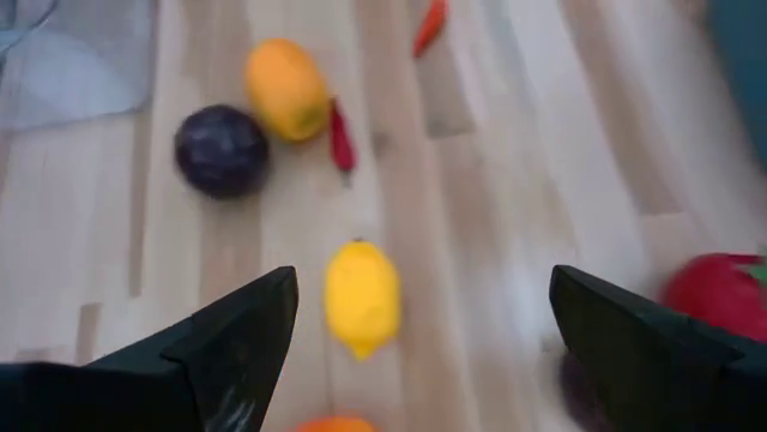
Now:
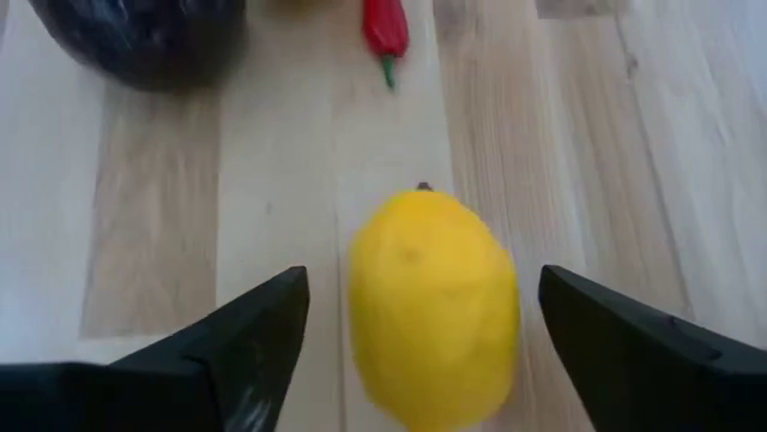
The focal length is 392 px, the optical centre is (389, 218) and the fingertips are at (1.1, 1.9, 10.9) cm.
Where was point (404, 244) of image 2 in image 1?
[343, 271]
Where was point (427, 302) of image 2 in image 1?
[352, 295]
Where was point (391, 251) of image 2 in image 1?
[339, 271]
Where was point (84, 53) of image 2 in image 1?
[191, 182]
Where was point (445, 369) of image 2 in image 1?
[357, 319]
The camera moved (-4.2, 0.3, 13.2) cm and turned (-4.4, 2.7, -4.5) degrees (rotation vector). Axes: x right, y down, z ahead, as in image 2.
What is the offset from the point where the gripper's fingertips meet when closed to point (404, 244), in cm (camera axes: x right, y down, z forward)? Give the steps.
Same point in image 1: (343, 271)
Lens distortion: small
Corrected for the turn = (343, 271) rotated by (4.4, -2.7, 4.5) degrees = (322, 236)
Disparity in x = 322 - 404 = -82 px
Pixels from centre = 322 - 389 = -67 px
Depth = (focal length · move right - pixels from centre · move ahead) / disparity = (392 · (-4.2) - (-67) · 13.2) / (-82) = (-1646.4 - (-884.4)) / (-82) = -762 / (-82) = 9.3 cm
Right of the camera = (x - centre x) · depth / focal length = (404 - 389) · 9.3 / 392 = 0.4 cm
Down from the camera = (y - centre y) · depth / focal length = (244 - 218) · 9.3 / 392 = 0.6 cm
From the fingertips = (right, down, depth) - fingertips = (0.4, 0.6, 9.3) - (1.1, 1.9, 10.9) = (-0.7, -1.3, -1.6) cm
Would the fingertips close on that exact spot? maybe
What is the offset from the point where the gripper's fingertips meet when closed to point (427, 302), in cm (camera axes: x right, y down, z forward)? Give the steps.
Same point in image 1: (352, 295)
Lens distortion: small
Corrected for the turn = (352, 295) rotated by (4.4, -2.7, 4.5) degrees = (329, 261)
Disparity in x = 329 - 427 = -98 px
Pixels from centre = 329 - 389 = -60 px
Depth = (focal length · move right - pixels from centre · move ahead) / disparity = (392 · (-4.2) - (-60) · 13.2) / (-98) = (-1646.4 - (-792)) / (-98) = -854.4 / (-98) = 8.7 cm
Right of the camera = (x - centre x) · depth / focal length = (427 - 389) · 8.7 / 392 = 0.8 cm
Down from the camera = (y - centre y) · depth / focal length = (302 - 218) · 8.7 / 392 = 1.9 cm
From the fingertips = (right, down, depth) - fingertips = (0.8, 1.9, 8.7) - (1.1, 1.9, 10.9) = (-0.3, 0.0, -2.2) cm
Would the fingertips close on that exact spot? yes
